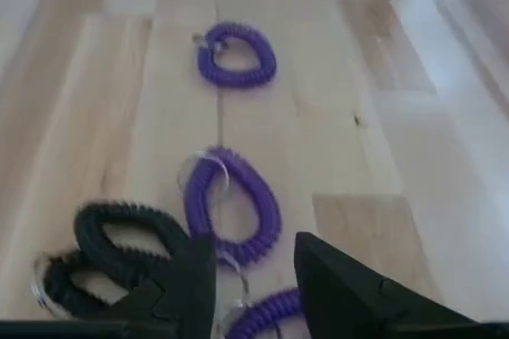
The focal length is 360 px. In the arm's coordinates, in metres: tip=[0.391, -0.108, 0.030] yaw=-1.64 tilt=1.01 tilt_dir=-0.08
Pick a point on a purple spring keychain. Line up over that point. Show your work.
Purple spring keychain: pixel (248, 78)
Going straight down, the gripper lands at: (249, 297)
Error right in the image ≈ 0.004 m
Error up in the image ≈ 0.122 m
Image right, in the arm's axes = (cos(yaw), sin(yaw)) = (cos(-1.64), sin(-1.64)) = (-0.069, -0.998)
Image up, in the arm's axes = (-sin(yaw), cos(yaw)) = (0.998, -0.069)
Move = error right × image right + error up × image up = 0.004 × (-0.069, -0.998) + 0.122 × (0.998, -0.069) = (0.121, -0.012) m
Goal = tip + move = (0.391, -0.108) + (0.121, -0.012) = (0.512, -0.120) m
Distance to move = √(0.121² + (-0.012)²) = 0.122 m
Lined up before moving (within 0.02 m)? 0.122 ≥ 0.02, so no
